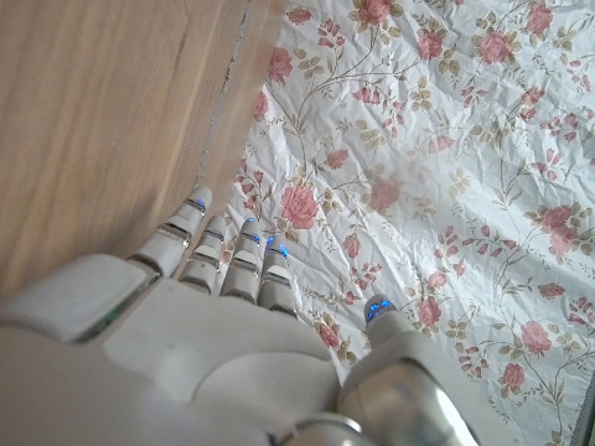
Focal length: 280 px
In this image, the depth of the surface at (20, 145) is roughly 7.9 centimetres.
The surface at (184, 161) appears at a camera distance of 23.0 centimetres.
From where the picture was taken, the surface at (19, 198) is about 8.3 centimetres away.
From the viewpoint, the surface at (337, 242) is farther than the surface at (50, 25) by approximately 49.0 centimetres.
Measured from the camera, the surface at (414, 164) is 58.7 centimetres away.
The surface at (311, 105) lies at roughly 56.7 centimetres from the camera.
